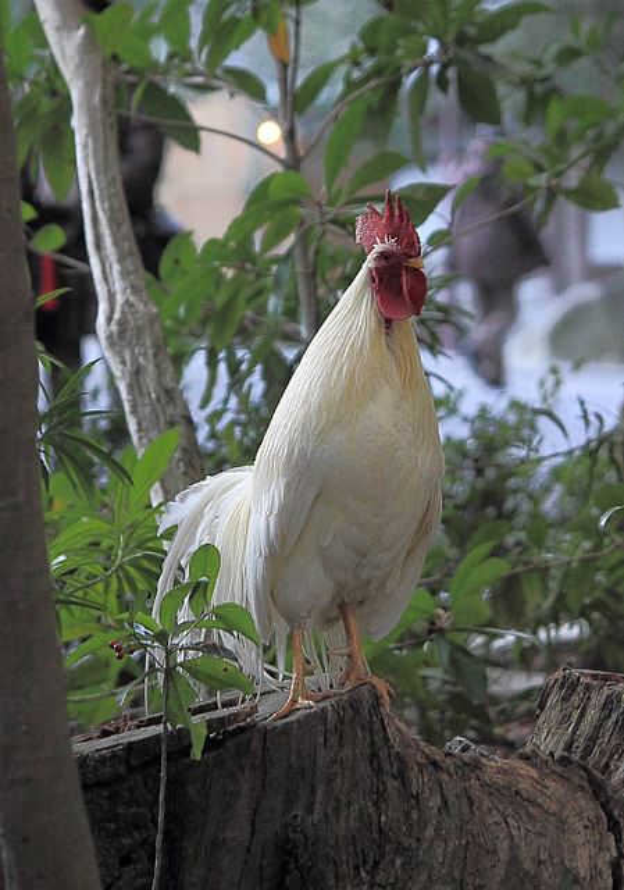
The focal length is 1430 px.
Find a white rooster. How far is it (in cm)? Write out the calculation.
Pixel: (334, 476)
Edge pixels: (280, 714), (405, 209)
Apparent size = √((405 − 280)² + (714 − 209)²) = 520 px
Actual size ≈ 46.0 cm
Depth = focal length × actual size ÷ apparent size = 1430 × 46.0 ÷ 520 = 126.5 cm
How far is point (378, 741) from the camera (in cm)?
115.4
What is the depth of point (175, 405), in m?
1.55
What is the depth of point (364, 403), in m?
1.24
